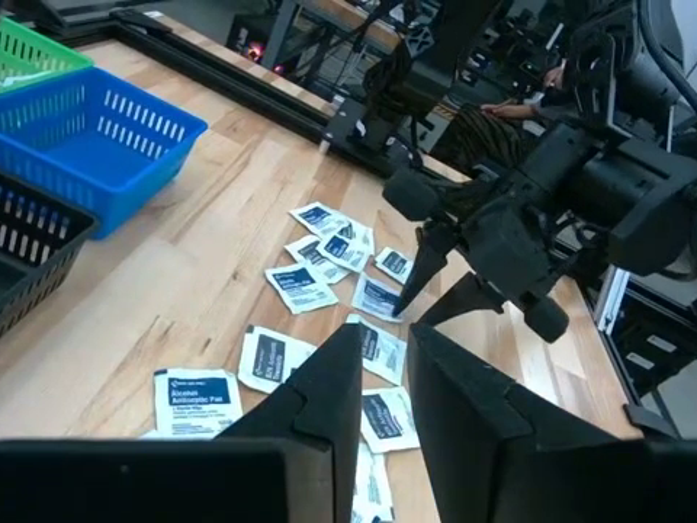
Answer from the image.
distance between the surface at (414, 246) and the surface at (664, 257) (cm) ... 27.9
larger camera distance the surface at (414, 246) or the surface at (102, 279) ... surface at (414, 246)
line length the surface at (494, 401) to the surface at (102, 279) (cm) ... 30.3
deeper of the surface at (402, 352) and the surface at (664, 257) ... surface at (402, 352)
